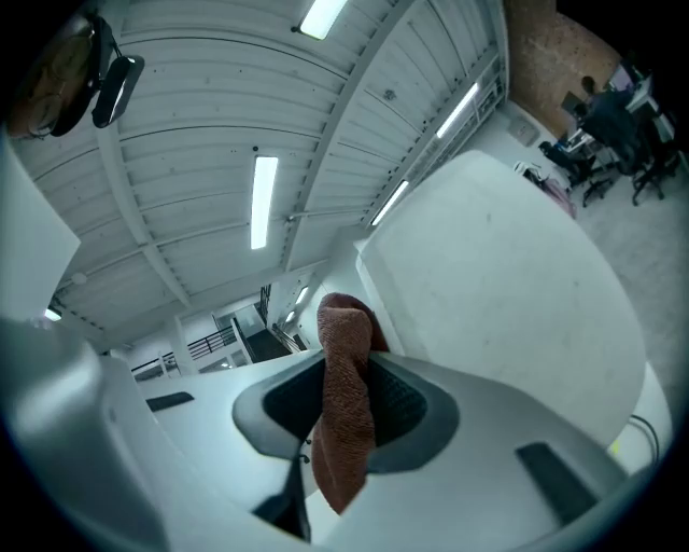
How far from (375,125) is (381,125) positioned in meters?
0.131

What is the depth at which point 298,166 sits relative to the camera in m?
1.799

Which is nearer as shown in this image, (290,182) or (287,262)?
(290,182)

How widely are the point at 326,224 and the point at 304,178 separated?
1254 millimetres

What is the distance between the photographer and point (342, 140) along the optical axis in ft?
5.949

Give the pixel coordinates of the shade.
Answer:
[506, 281]

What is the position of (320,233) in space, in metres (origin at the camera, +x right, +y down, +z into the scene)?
(-0.532, -0.826, 3.322)

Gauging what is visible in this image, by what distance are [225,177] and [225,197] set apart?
0.854ft

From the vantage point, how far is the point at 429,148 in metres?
2.836

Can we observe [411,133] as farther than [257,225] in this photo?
Yes

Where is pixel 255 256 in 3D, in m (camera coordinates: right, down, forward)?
(-1.630, -0.305, 2.719)

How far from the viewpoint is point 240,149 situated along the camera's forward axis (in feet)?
3.966

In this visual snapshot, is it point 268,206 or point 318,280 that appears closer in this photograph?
point 268,206

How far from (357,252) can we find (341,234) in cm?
58.9

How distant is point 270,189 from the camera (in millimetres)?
1395

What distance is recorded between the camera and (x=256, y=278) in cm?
309.0

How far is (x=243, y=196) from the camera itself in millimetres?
1681

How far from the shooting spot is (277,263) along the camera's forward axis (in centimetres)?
333.8
